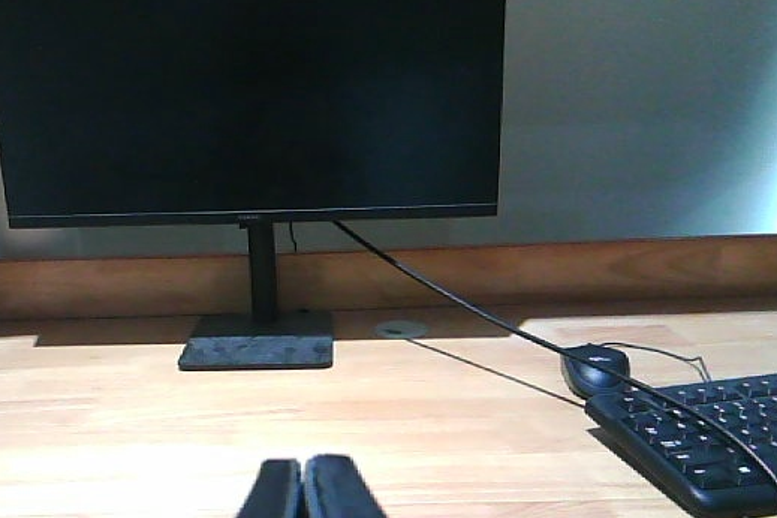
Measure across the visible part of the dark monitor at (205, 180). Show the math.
Actual size ≈ 53.7 cm
Opposite edges: (3, 180), (497, 180)
Size in the image = 497 − 3 = 494 px
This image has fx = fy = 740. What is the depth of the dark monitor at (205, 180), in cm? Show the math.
Distance from the camera = focal length × actual size / size in the image = 740 × 53.7 / 494 = 80.4 cm
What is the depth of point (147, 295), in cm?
101.1
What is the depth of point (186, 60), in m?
0.78
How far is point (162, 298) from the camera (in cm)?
101.2
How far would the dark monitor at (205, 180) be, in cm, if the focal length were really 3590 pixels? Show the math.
Distance from the camera = focal length × actual size / size in the image = 3590 × 53.7 / 494 = 390.2 cm
